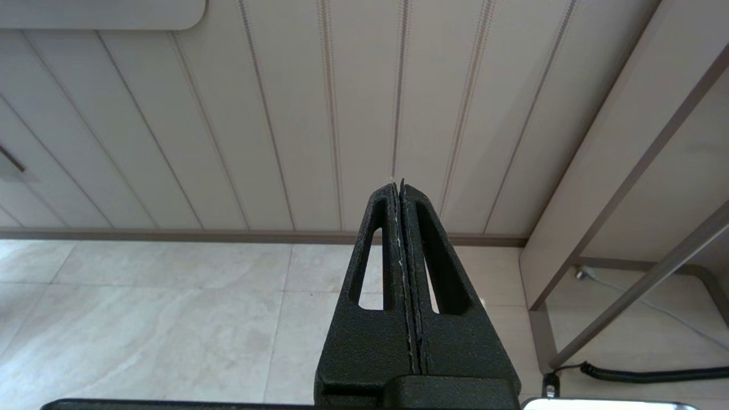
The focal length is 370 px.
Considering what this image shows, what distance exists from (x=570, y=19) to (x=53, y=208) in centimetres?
110.0

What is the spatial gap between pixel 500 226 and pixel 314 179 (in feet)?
1.503

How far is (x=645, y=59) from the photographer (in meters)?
0.510

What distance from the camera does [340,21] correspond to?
1.766 feet

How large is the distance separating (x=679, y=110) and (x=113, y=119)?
0.857 meters

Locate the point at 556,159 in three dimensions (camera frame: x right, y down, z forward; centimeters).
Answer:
(37.5, -10.0, 72.6)

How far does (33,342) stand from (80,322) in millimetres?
89

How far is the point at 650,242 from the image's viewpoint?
2.759 feet

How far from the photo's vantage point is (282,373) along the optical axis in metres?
0.735

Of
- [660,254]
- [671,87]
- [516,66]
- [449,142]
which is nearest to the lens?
[671,87]

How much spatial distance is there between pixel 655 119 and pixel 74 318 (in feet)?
3.697

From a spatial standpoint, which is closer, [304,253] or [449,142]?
[449,142]

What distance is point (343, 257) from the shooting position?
93.9 cm

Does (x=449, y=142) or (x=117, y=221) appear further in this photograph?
(x=117, y=221)

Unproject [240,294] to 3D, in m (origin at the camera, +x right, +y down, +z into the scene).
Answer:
(-0.285, 0.191, 0.839)

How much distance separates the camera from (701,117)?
0.589m

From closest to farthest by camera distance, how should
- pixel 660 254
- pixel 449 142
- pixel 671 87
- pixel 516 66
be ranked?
pixel 671 87 < pixel 516 66 < pixel 449 142 < pixel 660 254

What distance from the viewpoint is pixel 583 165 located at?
2.165 feet

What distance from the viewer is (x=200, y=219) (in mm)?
881

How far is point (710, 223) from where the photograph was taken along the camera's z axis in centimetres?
40.9

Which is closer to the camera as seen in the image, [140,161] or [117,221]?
[140,161]

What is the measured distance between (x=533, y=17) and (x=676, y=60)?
185 mm

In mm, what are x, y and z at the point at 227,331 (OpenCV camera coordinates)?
(-294, 259, 786)
